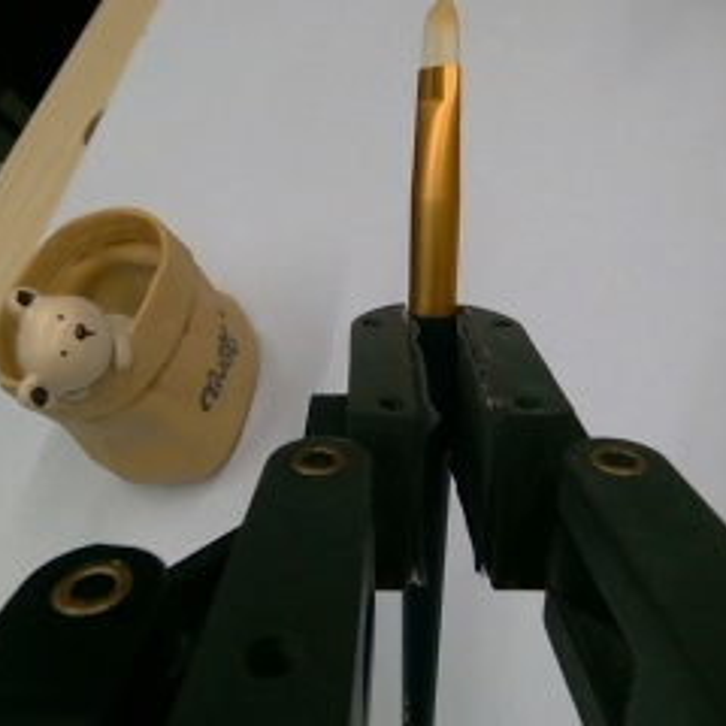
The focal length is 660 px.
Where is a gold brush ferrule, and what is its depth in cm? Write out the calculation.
Location: (434, 201)
Edges: (432, 316), (440, 68)
Size in pixels = √((440 - 432)² + (316 - 68)²) = 248 px
True size ≈ 3.6 cm
Depth = focal length × true size / size in pixels = 660 × 3.6 / 248 = 9.6 cm
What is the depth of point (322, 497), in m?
0.066
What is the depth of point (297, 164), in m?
0.341
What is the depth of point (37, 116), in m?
0.477
